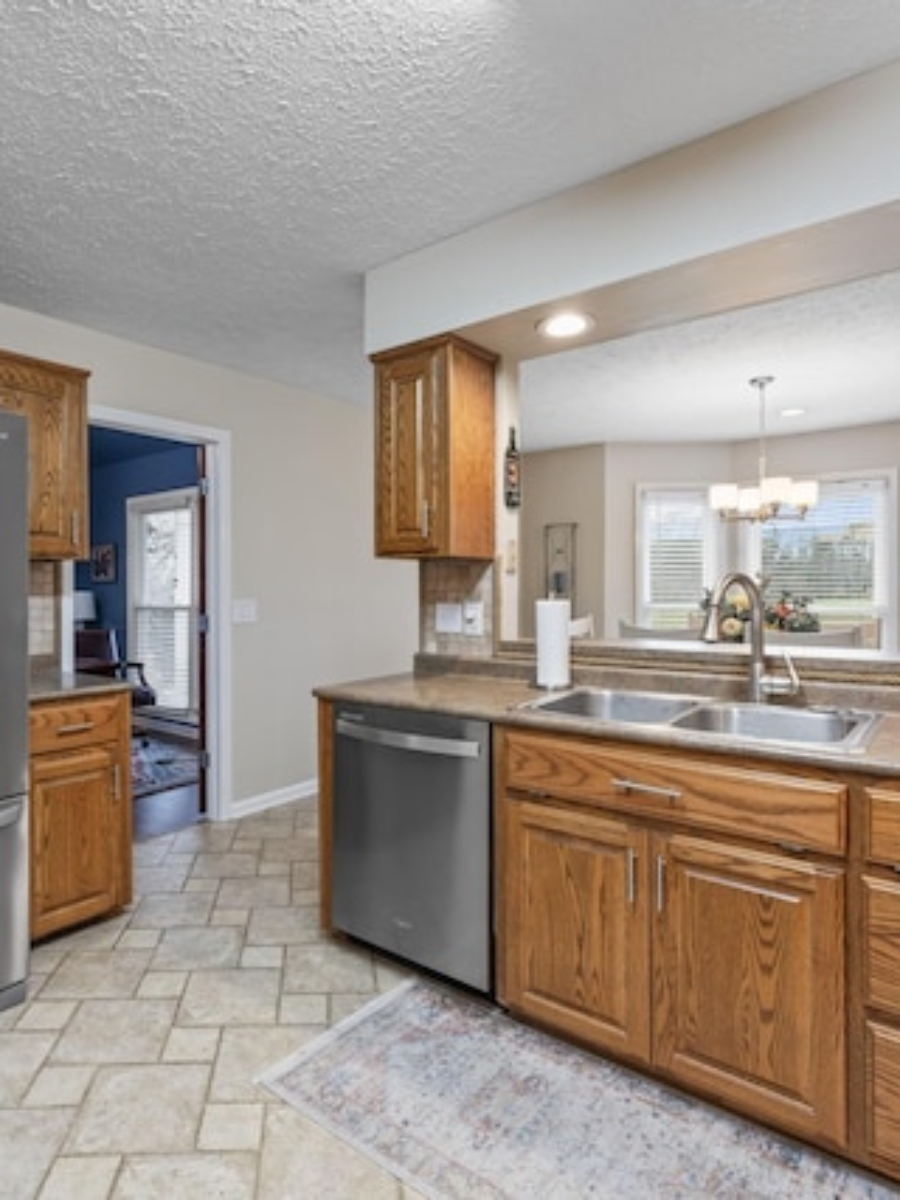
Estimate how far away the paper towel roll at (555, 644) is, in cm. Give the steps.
Edge pixels: (552, 598), (552, 691)
Real span ~ 33.0 cm
Apparent span = 691 - 598 = 93 px
Focal length ~ 730 px
Distance from the camera = focal length * real span / apparent span = 730 * 33.0 / 93 = 259.0 cm
